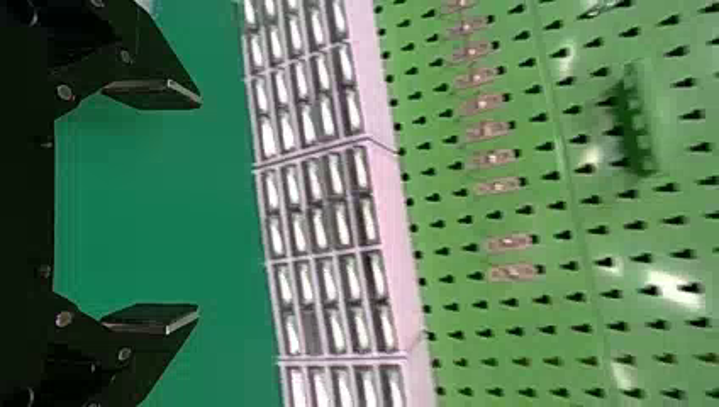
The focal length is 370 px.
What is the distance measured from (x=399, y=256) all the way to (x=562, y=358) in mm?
311

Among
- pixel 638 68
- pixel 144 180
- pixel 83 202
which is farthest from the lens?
pixel 638 68

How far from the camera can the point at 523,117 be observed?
626mm

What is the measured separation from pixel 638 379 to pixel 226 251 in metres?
0.656

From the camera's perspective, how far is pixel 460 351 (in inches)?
25.71

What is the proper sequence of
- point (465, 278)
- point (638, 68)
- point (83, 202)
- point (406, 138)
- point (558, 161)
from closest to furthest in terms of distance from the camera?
point (83, 202) → point (638, 68) → point (558, 161) → point (465, 278) → point (406, 138)

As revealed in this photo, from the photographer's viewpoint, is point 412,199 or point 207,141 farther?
point 412,199

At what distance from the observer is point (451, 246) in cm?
66.5

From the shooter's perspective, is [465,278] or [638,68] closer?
[638,68]

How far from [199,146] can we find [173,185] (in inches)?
3.27

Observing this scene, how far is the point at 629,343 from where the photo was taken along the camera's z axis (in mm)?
555

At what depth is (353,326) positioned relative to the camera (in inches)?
22.21

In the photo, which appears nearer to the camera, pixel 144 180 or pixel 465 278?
pixel 144 180

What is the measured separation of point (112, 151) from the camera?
1.380 feet

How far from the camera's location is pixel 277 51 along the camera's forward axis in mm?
643

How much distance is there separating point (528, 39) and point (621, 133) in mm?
218

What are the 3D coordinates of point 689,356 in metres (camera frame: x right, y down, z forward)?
(0.478, 0.219, 0.528)

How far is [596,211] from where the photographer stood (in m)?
0.579

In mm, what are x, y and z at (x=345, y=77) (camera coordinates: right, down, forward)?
(-25, -207, 583)

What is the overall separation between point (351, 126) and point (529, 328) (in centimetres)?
44.6

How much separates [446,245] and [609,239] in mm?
255

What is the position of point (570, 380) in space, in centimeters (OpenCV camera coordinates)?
(33.8, 28.0, 58.4)

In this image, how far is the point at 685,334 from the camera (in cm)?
53.0
